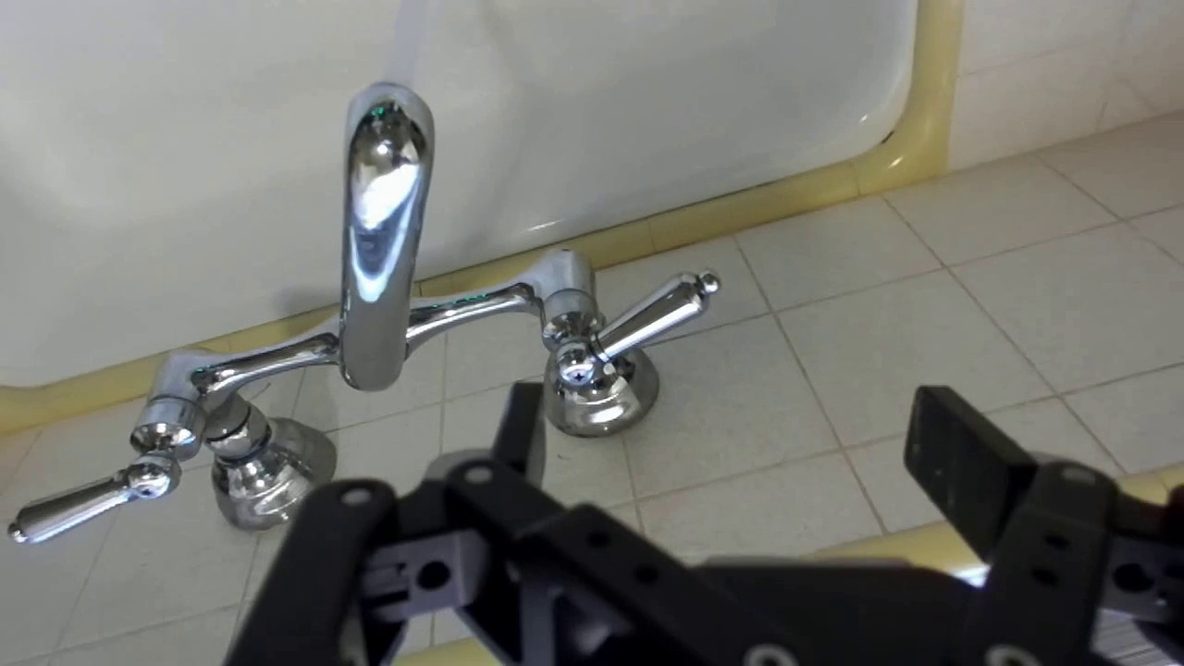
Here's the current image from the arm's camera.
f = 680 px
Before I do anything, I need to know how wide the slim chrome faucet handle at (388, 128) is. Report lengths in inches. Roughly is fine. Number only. 1
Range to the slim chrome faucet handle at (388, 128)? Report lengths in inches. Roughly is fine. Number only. 9
